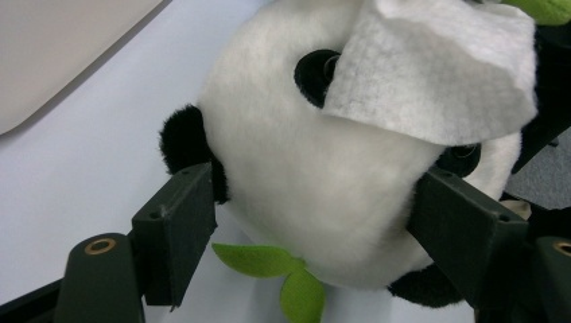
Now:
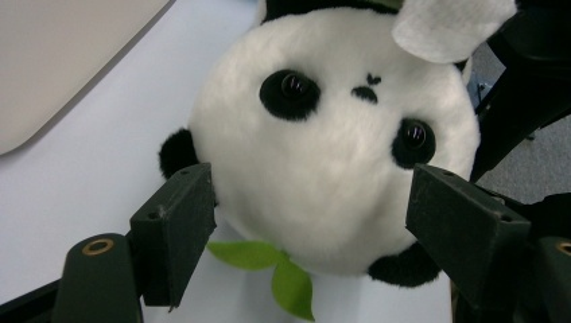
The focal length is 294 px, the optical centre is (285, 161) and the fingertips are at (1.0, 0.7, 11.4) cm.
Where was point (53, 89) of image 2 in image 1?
[54, 68]
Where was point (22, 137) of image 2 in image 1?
[21, 117]
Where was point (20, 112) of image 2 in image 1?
[18, 89]
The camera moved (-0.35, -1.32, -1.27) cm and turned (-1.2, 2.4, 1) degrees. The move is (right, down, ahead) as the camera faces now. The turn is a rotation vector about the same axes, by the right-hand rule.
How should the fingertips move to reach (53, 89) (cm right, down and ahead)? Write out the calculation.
Same point in image 1: (54, 68)
Lens distortion: small
With the camera's turn undone = (54, 68) rotated by (1.2, -2.4, -1) degrees = (30, 62)
Disparity in y = 62 - 89 = -27 px
Pixels from centre = 62 - 161 = -99 px
Depth = (focal length * move down - pixels from centre * move ahead) / disparity = (294 * (-1.32) - (-99) * (-1.27)) / (-27) = (-388.08 - 125.73) / (-27) = -513.81 / (-27) = 19.0 cm
Right of the camera ~ -15.2 cm
Down from the camera ~ -4.7 cm
From the fingertips = (right, down, depth) - fingertips = (-15.2, -4.7, 19.0) - (1.0, 0.7, 11.4) = (-16.2, -5.4, 7.6) cm
Would closing now pinch that exact spot? no
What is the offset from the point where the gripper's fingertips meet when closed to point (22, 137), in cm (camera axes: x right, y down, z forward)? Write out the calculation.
Same point in image 1: (21, 117)
Lens distortion: small
With the camera's turn undone = (21, 117) rotated by (1.2, -2.4, -1) degrees = (-4, 114)
Disparity in x = -4 - 22 = -26 px
Pixels from centre = -4 - 285 = -289 px
Depth = (focal length * move right - pixels from centre * move ahead) / disparity = (294 * (-0.35) - (-289) * (-1.27)) / (-26) = (-102.9 - 367.03) / (-26) = -469.93 / (-26) = 18.1 cm
Right of the camera ~ -16.4 cm
Down from the camera ~ -1.5 cm
From the fingertips = (right, down, depth) - fingertips = (-16.4, -1.5, 18.1) - (1.0, 0.7, 11.4) = (-17.4, -2.2, 6.7) cm
Would closing now pinch that exact spot? no
